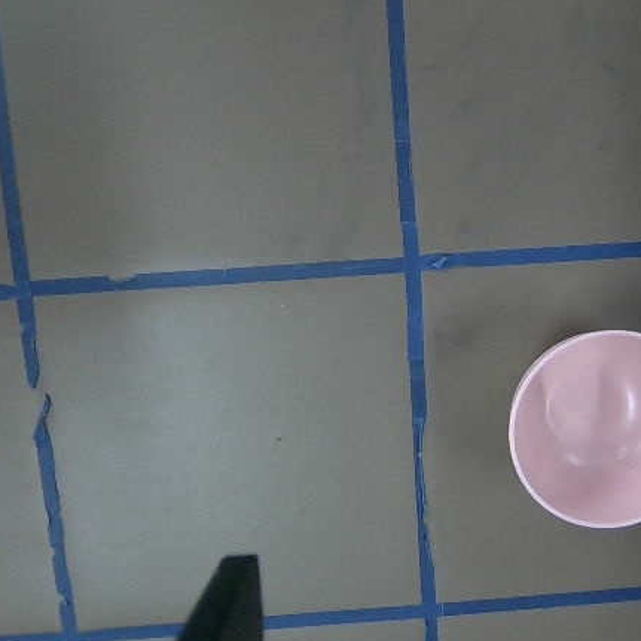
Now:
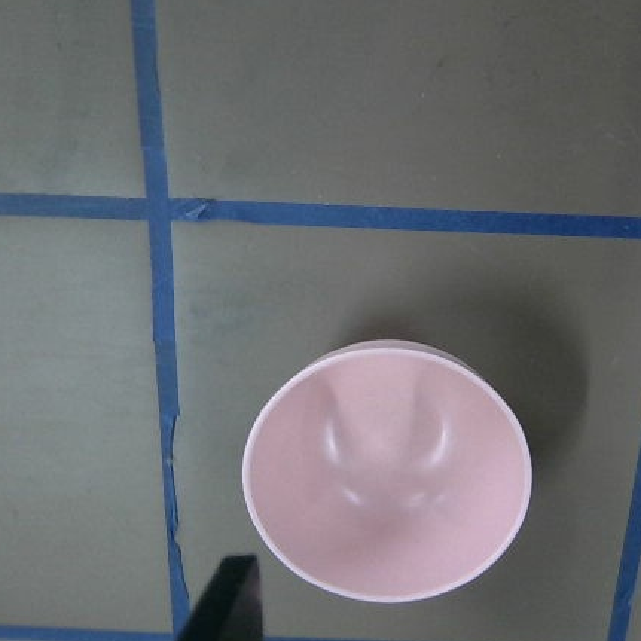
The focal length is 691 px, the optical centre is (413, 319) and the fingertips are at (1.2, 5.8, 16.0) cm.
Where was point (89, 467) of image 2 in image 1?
[360, 467]
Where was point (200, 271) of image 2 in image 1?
[441, 305]
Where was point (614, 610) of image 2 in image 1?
out of view
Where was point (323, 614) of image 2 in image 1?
[543, 570]
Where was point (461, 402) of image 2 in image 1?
out of view
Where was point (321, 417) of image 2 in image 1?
[543, 400]
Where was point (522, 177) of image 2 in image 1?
out of view
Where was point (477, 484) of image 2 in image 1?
out of view
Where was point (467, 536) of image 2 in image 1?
out of view
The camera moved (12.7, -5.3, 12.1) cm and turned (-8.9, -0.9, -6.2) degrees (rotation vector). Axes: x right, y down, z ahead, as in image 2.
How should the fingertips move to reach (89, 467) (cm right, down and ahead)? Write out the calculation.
Match in image 1: (360, 467)
Lens distortion: small
With the camera's turn undone = (360, 467) rotated by (8.9, 0.9, 6.2) degrees = (362, 352)
Parallax in x = 362 - 89 = 273 px
Pixels from centre = 362 - 413 = -51 px
Depth = (focal length · move right - pixels from centre · move ahead) / parallax = (691 · 12.7 - (-51) · 12.1) / 273 = (8775.7 - (-617.1)) / 273 = 9392.8 / 273 = 34.4 cm
Right of the camera = (x - centre x) · depth / focal length = (89 - 413) · 34.4 / 691 = -16.1 cm
Down from the camera = (y - centre y) · depth / focal length = (467 - 319) · 34.4 / 691 = 7.4 cm
Offset = (right, down, depth) - fingertips = (-16.1, 7.4, 34.4) - (1.2, 5.8, 16.0) = (-17.3, 1.6, 18.4) cm
Would the fingertips close on that exact spot? no
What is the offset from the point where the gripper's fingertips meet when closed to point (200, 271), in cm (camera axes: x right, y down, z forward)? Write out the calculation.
Match in image 1: (441, 305)
Lens distortion: small
With the camera's turn undone = (441, 305) rotated by (8.9, 0.9, 6.2) degrees = (460, 200)
Parallax in x = 460 - 200 = 260 px
Pixels from centre = 460 - 413 = 47 px
Depth = (focal length · move right - pixels from centre · move ahead) / parallax = (691 · 12.7 - 47 · 12.1) / 260 = (8775.7 - 568.7) / 260 = 8207 / 260 = 31.6 cm
Right of the camera = (x - centre x) · depth / focal length = (200 - 413) · 31.6 / 691 = -9.7 cm
Down from the camera = (y - centre y) · depth / focal length = (271 - 319) · 31.6 / 691 = -2.2 cm
Offset = (right, down, depth) - fingertips = (-9.7, -2.2, 31.6) - (1.2, 5.8, 16.0) = (-10.9, -8.0, 15.6) cm
Would the fingertips close on that exact spot? no
